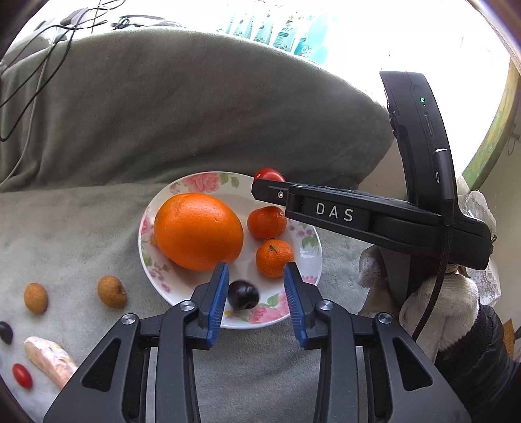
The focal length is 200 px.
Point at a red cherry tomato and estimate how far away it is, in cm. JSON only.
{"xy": [268, 173], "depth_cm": 18.2}
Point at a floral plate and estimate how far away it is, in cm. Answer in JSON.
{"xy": [176, 282], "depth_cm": 14.4}
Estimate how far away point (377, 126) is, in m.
0.297
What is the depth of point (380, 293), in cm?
10.9
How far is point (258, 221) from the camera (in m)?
0.200
